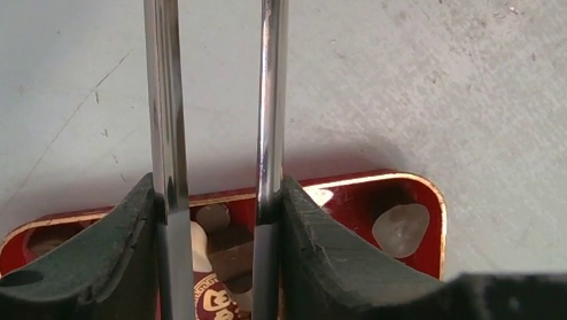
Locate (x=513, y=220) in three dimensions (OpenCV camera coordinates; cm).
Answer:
(13.5, 3.5, 31.2)

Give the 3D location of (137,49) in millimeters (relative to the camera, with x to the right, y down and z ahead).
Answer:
(-72, -54, 232)

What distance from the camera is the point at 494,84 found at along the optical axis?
27.2 cm

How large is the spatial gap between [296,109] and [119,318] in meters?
0.190

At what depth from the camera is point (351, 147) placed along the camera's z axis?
0.274 meters

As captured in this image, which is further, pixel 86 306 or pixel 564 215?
pixel 564 215

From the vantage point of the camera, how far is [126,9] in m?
0.224

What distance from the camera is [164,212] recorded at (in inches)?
4.91

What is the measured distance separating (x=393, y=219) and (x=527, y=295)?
0.238 m

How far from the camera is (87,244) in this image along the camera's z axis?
0.088 meters

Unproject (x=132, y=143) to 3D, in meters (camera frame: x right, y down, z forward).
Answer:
(-0.080, -0.008, 0.252)

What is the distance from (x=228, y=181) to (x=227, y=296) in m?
0.075

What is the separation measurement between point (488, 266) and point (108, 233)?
0.284 meters

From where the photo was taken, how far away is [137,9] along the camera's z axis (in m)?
0.224

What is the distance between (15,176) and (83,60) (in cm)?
7.5

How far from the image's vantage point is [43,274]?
2.84 inches

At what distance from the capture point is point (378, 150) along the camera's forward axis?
277 millimetres

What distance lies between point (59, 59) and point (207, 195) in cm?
10.4

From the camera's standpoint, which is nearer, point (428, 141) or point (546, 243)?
point (428, 141)

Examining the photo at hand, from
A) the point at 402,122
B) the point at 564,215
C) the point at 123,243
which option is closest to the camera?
the point at 123,243

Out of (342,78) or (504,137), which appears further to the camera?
(504,137)

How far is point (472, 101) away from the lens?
27.4 centimetres

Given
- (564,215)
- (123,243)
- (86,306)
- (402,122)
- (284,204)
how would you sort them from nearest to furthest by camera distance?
(86,306)
(123,243)
(284,204)
(402,122)
(564,215)
